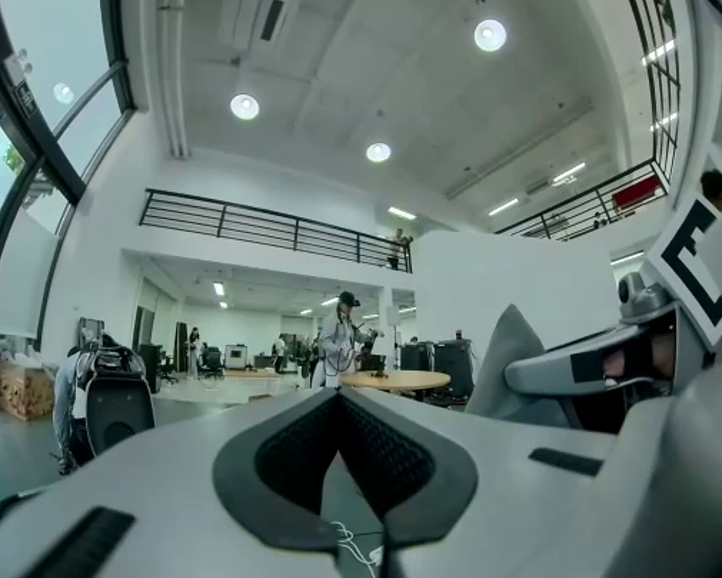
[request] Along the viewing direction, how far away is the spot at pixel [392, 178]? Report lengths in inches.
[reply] approx. 257.6 in
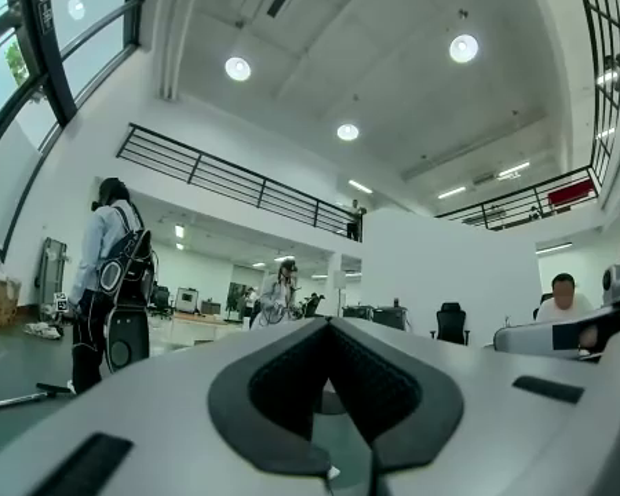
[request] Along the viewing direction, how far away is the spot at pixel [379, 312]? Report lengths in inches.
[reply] approx. 172.4 in
